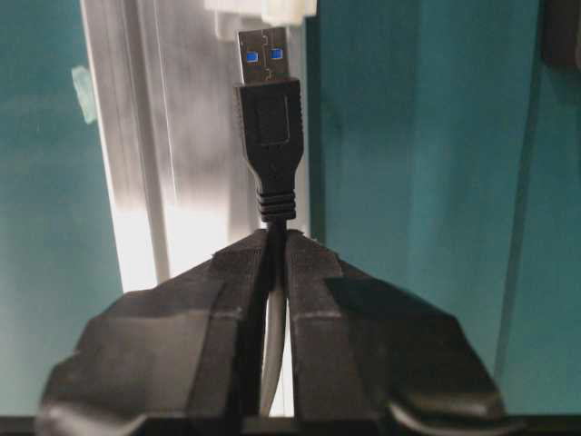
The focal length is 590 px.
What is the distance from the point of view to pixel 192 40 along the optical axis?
0.527 ft

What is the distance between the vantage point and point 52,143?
19.0cm

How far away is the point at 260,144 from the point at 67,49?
0.074 meters

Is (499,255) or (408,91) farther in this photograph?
(499,255)

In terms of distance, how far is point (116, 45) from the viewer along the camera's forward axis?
6.19 inches

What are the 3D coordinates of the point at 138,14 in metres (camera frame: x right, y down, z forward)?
(-0.039, -0.056, 0.156)

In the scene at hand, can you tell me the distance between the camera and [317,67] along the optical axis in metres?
0.195

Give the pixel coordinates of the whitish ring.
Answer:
[263,10]

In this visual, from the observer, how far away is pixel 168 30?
0.521 feet

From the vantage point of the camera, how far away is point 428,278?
0.758ft

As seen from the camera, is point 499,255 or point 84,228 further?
point 499,255

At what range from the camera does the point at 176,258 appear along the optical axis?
0.185m

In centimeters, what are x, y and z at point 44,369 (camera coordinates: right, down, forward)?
(-8.9, 5.3, 21.8)

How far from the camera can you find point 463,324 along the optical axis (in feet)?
0.794

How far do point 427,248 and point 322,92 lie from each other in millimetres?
73

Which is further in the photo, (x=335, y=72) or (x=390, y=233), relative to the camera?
(x=390, y=233)
